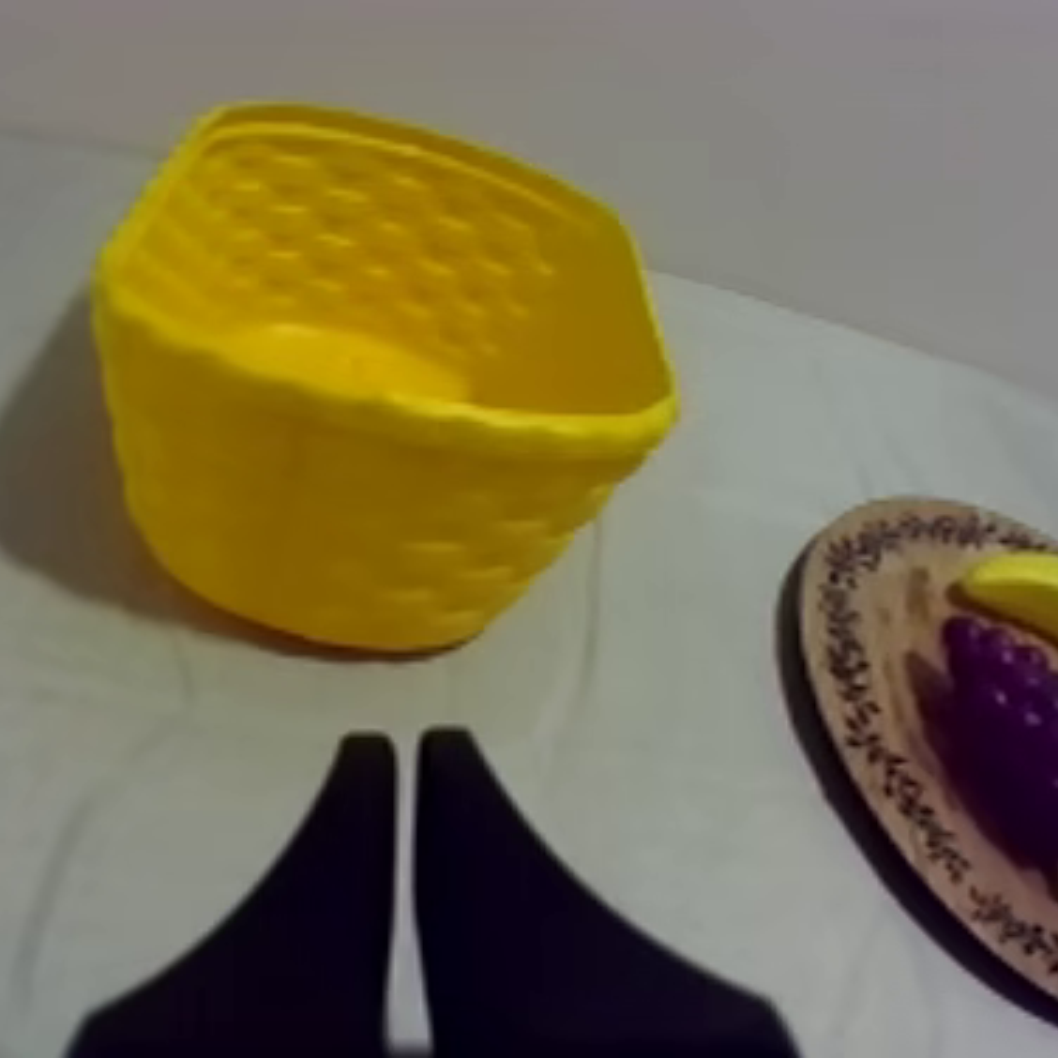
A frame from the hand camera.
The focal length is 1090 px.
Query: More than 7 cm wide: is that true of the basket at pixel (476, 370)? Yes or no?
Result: yes
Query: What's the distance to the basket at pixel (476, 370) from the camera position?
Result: 51.7 cm
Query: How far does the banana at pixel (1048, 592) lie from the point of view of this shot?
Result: 48.2 cm
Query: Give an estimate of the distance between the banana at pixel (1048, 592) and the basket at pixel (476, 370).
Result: 31.5 cm
